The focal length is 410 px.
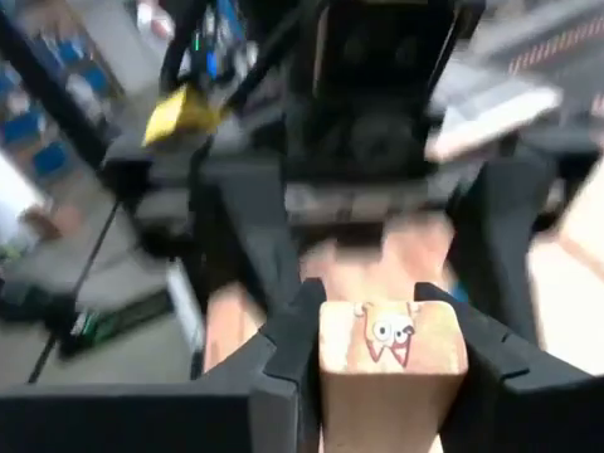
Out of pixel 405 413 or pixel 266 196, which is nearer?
pixel 405 413

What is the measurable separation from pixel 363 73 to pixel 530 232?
0.079m

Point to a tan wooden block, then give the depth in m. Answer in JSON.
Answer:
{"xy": [393, 379], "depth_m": 0.066}

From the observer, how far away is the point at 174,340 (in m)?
0.687

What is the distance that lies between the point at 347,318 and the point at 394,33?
106 mm

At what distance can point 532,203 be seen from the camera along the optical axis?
5.14 inches

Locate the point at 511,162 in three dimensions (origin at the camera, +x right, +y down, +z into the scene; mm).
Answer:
(74, -22, 138)

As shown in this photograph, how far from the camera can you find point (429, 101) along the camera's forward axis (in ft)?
0.503

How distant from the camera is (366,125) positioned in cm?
15.3

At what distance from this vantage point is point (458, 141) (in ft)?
0.499

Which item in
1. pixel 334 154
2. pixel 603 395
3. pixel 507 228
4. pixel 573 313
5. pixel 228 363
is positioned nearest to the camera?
pixel 603 395

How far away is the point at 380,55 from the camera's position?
14.0cm

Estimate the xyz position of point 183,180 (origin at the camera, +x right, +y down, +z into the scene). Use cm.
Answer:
(-4.2, -1.7, 15.1)

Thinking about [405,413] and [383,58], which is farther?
[383,58]

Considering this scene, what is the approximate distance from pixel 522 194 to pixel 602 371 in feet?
1.147

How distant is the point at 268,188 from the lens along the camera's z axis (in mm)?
141

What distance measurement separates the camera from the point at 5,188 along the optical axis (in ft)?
12.154

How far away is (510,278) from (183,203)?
116 mm
